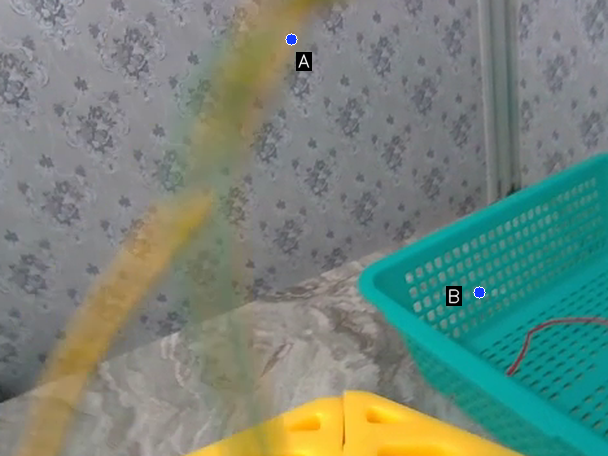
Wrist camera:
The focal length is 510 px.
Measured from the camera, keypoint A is 0.586 meters away.
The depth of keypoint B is 0.450 meters.
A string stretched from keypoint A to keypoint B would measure 0.353 meters.
